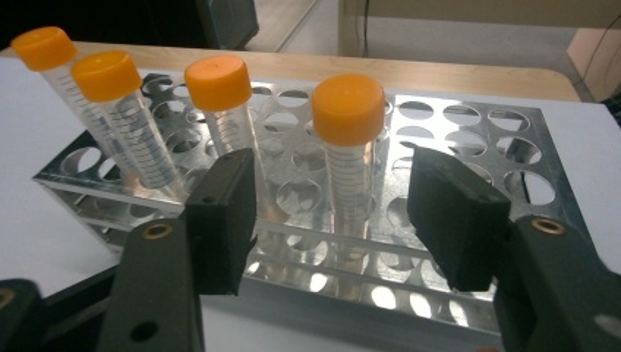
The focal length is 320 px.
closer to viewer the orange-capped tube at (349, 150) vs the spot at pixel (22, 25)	orange-capped tube at (349, 150)
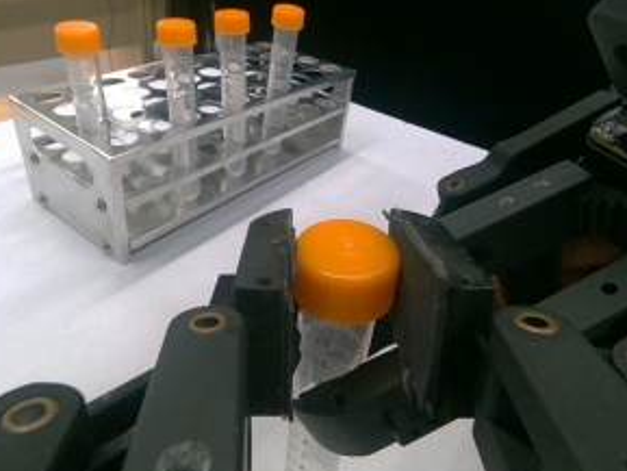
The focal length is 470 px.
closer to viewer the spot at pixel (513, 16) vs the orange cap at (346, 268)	orange cap at (346, 268)
